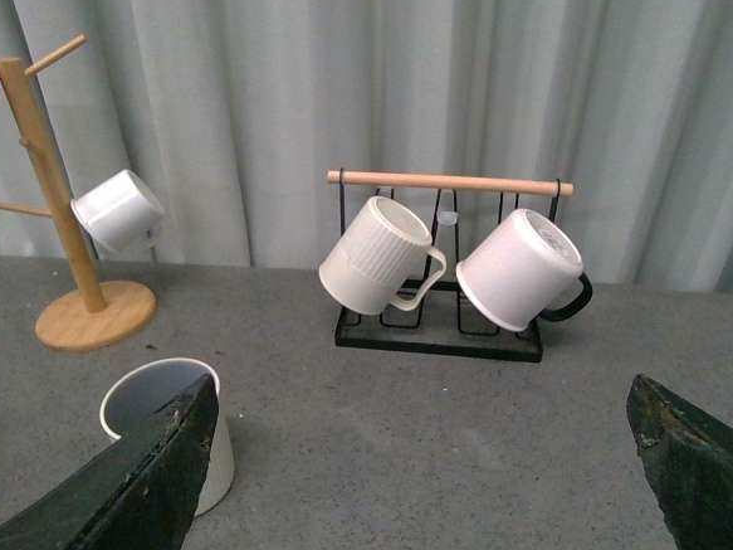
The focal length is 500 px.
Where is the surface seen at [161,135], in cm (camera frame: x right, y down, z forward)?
(-24.6, -16.8, 60.2)

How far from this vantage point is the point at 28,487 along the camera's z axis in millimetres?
404

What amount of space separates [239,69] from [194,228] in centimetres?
22.0

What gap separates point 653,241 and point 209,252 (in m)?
0.616

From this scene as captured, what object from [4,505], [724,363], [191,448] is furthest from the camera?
[724,363]

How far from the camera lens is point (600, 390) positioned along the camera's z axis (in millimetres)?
497

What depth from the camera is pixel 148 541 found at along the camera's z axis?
0.075 m

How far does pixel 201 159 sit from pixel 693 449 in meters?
0.625

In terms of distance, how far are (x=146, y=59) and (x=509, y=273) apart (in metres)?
0.454

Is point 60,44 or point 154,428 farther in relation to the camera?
point 60,44

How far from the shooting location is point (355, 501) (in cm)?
39.1

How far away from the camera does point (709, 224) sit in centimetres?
62.0

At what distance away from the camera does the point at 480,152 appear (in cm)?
64.5

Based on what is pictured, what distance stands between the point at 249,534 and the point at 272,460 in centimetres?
6.7

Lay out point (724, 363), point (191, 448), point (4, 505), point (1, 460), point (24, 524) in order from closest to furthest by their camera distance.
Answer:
point (24, 524), point (191, 448), point (4, 505), point (1, 460), point (724, 363)

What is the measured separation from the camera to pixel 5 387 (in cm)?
50.4

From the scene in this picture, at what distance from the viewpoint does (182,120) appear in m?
0.592

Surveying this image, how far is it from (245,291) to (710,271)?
0.612 m

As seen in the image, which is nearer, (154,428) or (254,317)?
(154,428)

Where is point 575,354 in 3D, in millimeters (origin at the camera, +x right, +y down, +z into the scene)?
(229, 87, 545)

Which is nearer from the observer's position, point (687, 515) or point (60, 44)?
point (687, 515)

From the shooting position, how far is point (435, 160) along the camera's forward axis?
2.005 feet

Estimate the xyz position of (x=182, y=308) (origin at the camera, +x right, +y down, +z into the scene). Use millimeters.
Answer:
(-227, 42, 620)
